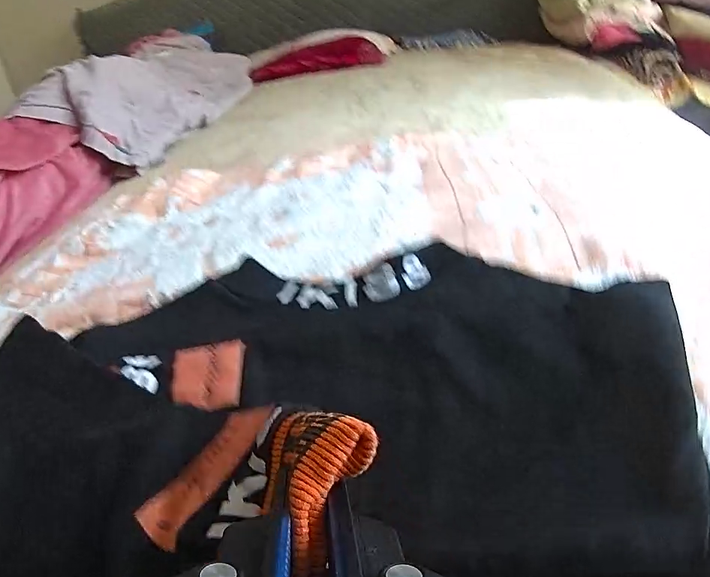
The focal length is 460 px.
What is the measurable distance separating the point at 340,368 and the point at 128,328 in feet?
0.520

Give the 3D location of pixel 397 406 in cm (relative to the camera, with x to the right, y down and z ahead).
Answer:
(2.0, 5.3, 20.4)

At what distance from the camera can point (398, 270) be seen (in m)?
0.281

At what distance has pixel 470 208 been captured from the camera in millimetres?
386

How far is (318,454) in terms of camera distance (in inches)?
3.99

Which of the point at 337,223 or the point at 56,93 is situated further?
the point at 56,93

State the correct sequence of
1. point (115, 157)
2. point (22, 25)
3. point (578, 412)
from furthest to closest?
point (22, 25) → point (115, 157) → point (578, 412)

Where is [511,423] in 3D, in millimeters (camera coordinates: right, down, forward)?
(69, 56, 186)

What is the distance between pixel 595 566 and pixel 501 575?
0.036m

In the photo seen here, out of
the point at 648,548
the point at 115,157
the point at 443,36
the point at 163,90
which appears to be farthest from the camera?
the point at 443,36

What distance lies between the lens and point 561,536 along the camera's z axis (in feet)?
0.454

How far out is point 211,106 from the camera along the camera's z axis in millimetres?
1022

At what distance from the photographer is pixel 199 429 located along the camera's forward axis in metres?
0.194

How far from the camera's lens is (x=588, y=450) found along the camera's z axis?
6.56 inches

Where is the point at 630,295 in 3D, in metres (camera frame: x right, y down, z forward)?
(0.150, -0.003, 0.220)

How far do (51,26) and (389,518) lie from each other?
111.66 inches

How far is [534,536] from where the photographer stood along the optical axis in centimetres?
14.1

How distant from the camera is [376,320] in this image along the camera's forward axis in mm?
252

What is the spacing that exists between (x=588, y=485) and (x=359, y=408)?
107mm

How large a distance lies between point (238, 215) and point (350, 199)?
0.113 meters

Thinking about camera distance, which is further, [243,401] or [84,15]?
[84,15]

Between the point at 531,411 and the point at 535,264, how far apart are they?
13.9cm

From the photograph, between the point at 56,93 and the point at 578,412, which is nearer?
the point at 578,412
